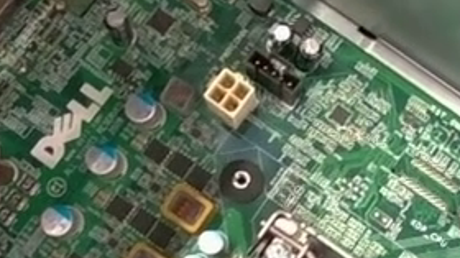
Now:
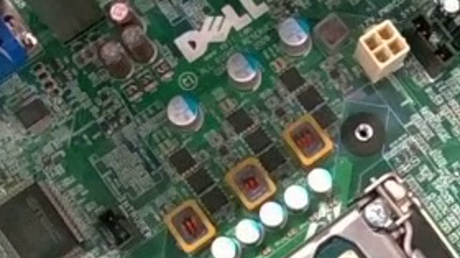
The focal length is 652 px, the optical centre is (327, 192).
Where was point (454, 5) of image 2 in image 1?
[284, 33]
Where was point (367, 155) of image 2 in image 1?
[252, 200]
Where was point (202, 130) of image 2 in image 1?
[86, 230]
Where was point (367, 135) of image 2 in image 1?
[245, 181]
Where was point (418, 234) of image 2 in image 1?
out of view
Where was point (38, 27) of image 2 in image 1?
out of view
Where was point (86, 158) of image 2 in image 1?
out of view
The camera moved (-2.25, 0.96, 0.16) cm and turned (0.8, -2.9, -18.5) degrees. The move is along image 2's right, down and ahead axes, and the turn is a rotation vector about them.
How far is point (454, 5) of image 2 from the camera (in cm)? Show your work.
In image 1: (284, 33)
Lens distortion: small
Without the rotation = (284, 33) rotated by (-0.8, 2.9, 18.5) degrees = (368, 42)
Disparity in x = 368 - 454 = -86 px
Pixels from centre = 368 - 327 = 41 px
Depth = (focal length * move right - pixels from centre * move ahead) / disparity = (652 * (-2.25) - 41 * 0.16) / (-86) = (-1467 - 6.56) / (-86) = -1473.56 / (-86) = 17.1 cm
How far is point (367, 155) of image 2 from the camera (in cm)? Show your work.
In image 1: (252, 200)
Lens distortion: small
Without the rotation = (252, 200) rotated by (-0.8, 2.9, 18.5) degrees = (285, 190)
Disparity in x = 285 - 367 = -82 px
Pixels from centre = 285 - 327 = -42 px
Depth = (focal length * move right - pixels from centre * move ahead) / disparity = (652 * (-2.25) - (-42) * 0.16) / (-82) = (-1467 - (-6.72)) / (-82) = -1460.28 / (-82) = 17.8 cm
